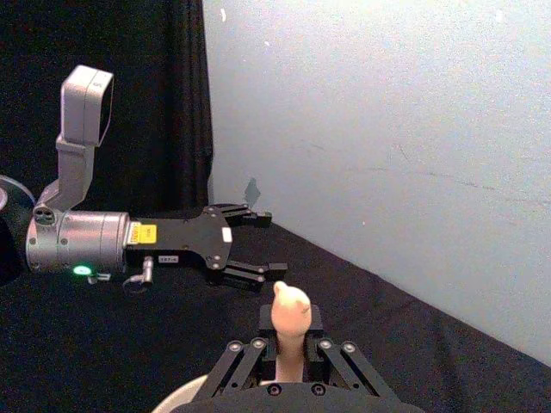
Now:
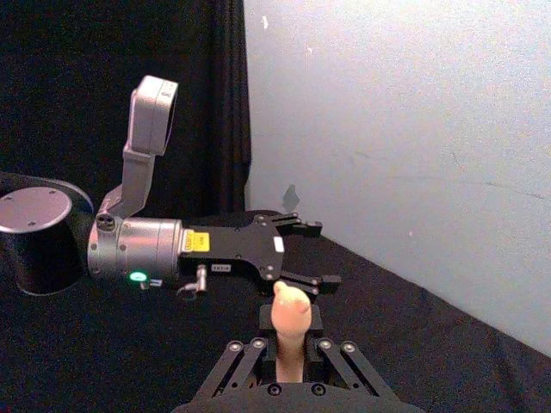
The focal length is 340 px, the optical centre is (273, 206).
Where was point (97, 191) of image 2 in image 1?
hidden
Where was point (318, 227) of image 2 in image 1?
[268, 217]
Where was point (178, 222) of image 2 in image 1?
[124, 215]
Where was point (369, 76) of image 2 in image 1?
[323, 70]
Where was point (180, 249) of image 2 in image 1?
[125, 242]
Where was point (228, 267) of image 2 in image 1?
[176, 258]
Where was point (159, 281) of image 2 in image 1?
[108, 275]
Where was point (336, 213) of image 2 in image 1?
[295, 206]
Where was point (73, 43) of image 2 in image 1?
[18, 31]
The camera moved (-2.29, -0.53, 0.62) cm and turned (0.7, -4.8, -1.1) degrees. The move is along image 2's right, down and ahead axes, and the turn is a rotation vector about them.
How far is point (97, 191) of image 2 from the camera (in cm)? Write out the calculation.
Match in image 1: hidden, so can't triangulate
Estimated depth ≈ 84.2 cm
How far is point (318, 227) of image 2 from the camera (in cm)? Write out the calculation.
Match in image 1: (268, 217)
Lens distortion: small
Corrected for the turn = (268, 217) rotated by (-0.7, 4.8, 1.1) degrees = (296, 221)
Shift in x = 296 - 318 = -22 px
Pixels from centre = 296 - 273 = 23 px
Depth = (focal length * move right - pixels from centre * move ahead) / shift = (340 * (-2.29) - 23 * 0.62) / (-22) = (-778.6 - 14.26) / (-22) = -792.86 / (-22) = 36.0 cm
